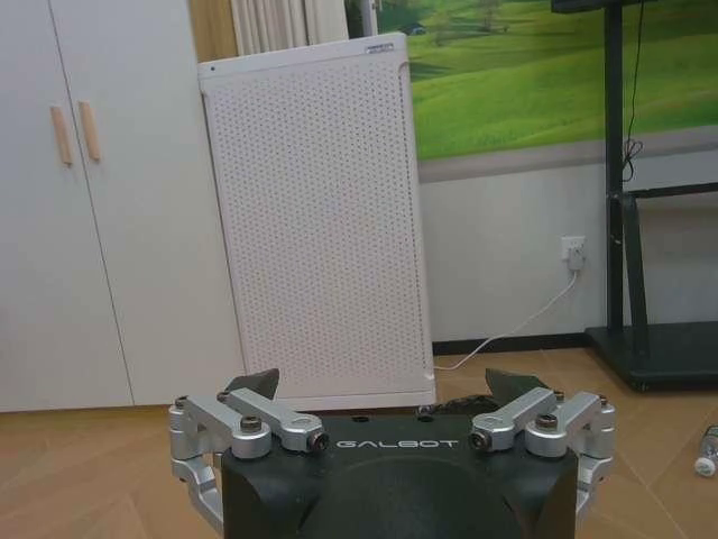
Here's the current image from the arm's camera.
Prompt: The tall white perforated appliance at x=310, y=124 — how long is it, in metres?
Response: Somewhere around 0.964 m.

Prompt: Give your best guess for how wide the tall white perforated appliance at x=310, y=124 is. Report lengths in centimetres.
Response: It measures about 52.6 cm.

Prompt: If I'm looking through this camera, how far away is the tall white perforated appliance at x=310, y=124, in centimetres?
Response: I'd estimate 113.4 cm.

